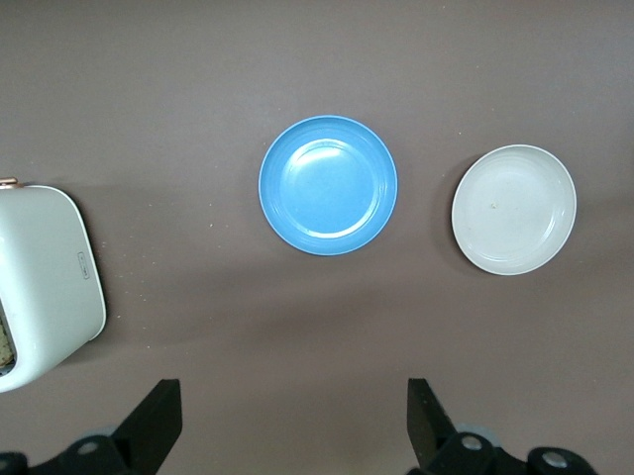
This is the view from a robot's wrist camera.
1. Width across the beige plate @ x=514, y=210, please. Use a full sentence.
From the image, the width of the beige plate @ x=514, y=210 is estimated at 199 millimetres.
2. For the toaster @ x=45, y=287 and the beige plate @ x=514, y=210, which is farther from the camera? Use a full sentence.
Of the toaster @ x=45, y=287 and the beige plate @ x=514, y=210, the more distant from the viewpoint is the beige plate.
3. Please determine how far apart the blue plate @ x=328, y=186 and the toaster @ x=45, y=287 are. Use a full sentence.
Measured in 3D, the distance from the blue plate @ x=328, y=186 to the toaster @ x=45, y=287 is 374 millimetres.
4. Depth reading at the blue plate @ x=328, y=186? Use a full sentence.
Seen from the camera, the blue plate @ x=328, y=186 lies at a depth of 562 millimetres.
